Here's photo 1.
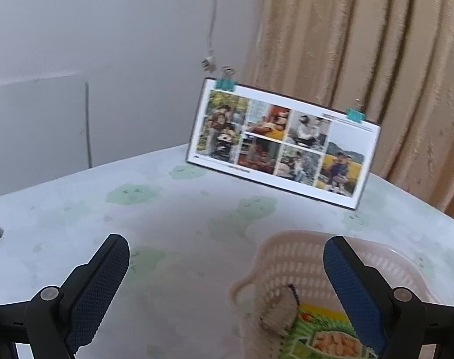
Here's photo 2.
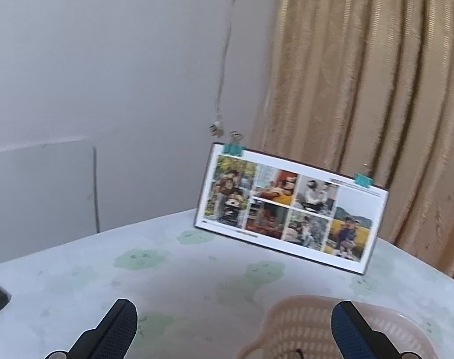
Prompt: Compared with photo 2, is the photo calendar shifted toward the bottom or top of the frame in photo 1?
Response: top

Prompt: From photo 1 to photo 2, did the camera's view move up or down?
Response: up

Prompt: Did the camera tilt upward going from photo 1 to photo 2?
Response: yes

